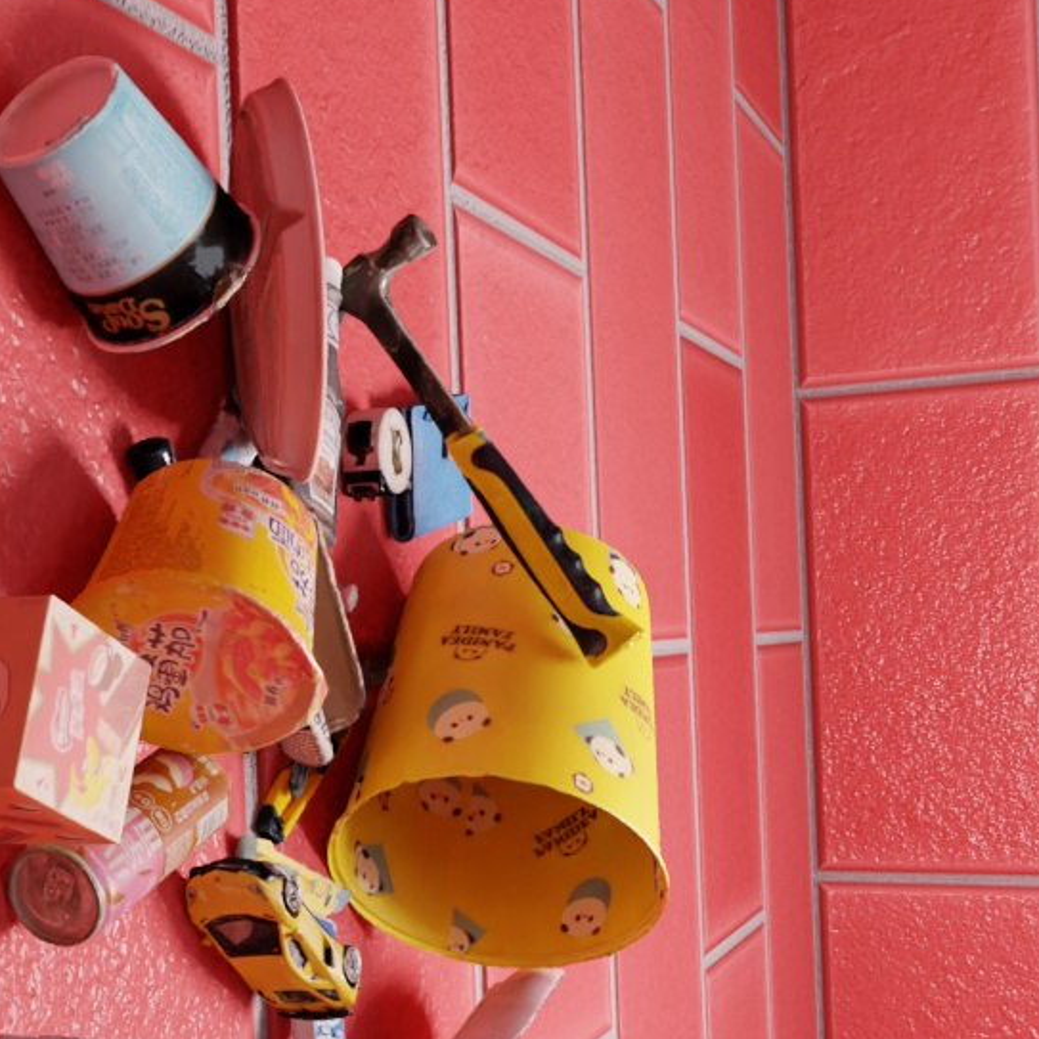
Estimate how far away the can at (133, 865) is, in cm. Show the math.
Opposite edges: (19, 921), (222, 769)
True span ≈ 13.3 cm
Apparent span = √((222 - 19)² + (921 - 769)²) = 254 px
Focal length ≈ 1760 px
Distance = focal length × true span / apparent span = 1760 × 13.3 / 254 = 92.2 cm
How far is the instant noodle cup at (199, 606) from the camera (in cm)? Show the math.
Opposite edges: (199, 458), (199, 755)
True span ≈ 15.9 cm
Apparent span = 755 - 458 = 297 px
Distance = focal length × true span / apparent span = 1760 × 15.9 / 297 = 94.2 cm
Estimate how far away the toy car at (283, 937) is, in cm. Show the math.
Opposite edges: (185, 902), (348, 902)
True span ≈ 9.8 cm
Apparent span = 348 - 185 = 163 px
Distance = focal length × true span / apparent span = 1760 × 9.8 / 163 = 105.8 cm
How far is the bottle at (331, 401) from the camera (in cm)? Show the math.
Opposite edges: (340, 265), (322, 543)
True span ≈ 18.4 cm
Apparent span = √((340 - 322)² + (543 - 265)²) = 279 px
Distance = focal length × true span / apparent span = 1760 × 18.4 / 279 = 116.1 cm
